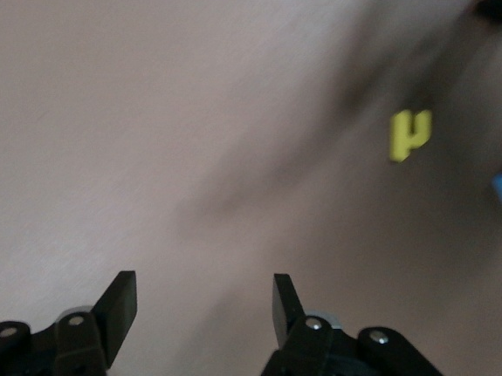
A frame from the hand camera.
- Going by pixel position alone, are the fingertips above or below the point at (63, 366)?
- above
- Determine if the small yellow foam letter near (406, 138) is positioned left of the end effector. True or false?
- false
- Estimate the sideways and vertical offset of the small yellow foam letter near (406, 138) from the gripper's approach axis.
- right by 5.4 in, then up by 3.1 in
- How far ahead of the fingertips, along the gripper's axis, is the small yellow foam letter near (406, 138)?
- 3.1 in
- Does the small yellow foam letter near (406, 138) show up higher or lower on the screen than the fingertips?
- higher
